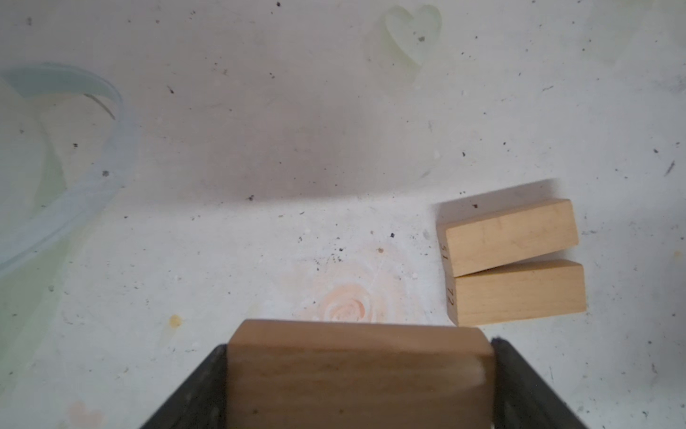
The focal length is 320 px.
1. What distance is the spot at pixel (85, 249) from the camera at?
0.170 m.
2. I want to know how far the spot at pixel (663, 341) is from the spot at pixel (475, 30).
0.214 m.
3. Where along the depth axis is the spot at pixel (381, 213), counting from the camera?
0.178 m.
4. What's the camera's distance to the spot at pixel (527, 305)?
0.171 m.
5. what is distance between the spot at pixel (88, 303) and the spot at pixel (85, 249)
0.025 m.
6. Checking: how far is the spot at pixel (88, 303) from my camera right now?
0.172 m.
7. Distance of the spot at pixel (475, 30) from camera < 0.1 m?
No.
